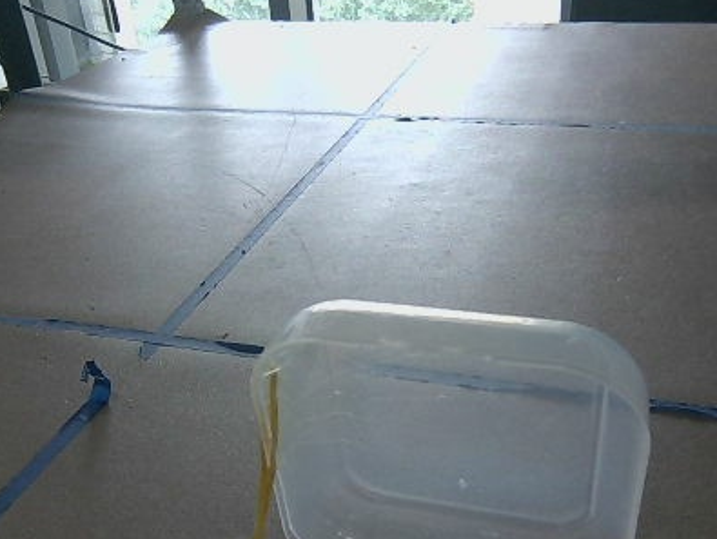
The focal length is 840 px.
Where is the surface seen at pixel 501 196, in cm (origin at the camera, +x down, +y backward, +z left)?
(-5.3, -62.4, -10.5)

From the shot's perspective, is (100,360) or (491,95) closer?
(100,360)

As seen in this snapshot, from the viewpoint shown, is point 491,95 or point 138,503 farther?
point 491,95

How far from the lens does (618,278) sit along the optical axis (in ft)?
1.658

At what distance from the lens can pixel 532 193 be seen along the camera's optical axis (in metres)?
0.627

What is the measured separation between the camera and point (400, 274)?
1.730ft

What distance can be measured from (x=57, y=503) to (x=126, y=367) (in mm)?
105

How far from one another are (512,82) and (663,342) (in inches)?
19.50

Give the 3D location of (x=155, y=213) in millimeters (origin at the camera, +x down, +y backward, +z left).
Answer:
(-42, -641, 154)

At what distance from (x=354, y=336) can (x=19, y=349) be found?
0.329 m

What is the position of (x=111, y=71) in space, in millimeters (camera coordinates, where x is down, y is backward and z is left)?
(-242, -1049, 303)

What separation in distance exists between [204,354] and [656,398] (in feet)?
0.768

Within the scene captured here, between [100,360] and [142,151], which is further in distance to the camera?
[142,151]

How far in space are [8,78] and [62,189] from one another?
16.41 inches

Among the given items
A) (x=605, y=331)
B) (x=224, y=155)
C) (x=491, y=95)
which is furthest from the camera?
(x=491, y=95)

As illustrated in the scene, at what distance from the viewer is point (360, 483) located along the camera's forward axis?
0.266m

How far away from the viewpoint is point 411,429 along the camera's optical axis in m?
0.249

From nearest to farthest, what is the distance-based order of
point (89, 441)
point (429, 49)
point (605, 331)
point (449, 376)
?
point (449, 376) → point (89, 441) → point (605, 331) → point (429, 49)

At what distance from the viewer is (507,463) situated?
9.82 inches

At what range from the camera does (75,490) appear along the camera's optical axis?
365 mm

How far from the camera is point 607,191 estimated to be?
0.622m

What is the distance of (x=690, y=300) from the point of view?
0.479m

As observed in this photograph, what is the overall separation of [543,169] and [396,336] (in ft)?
1.595
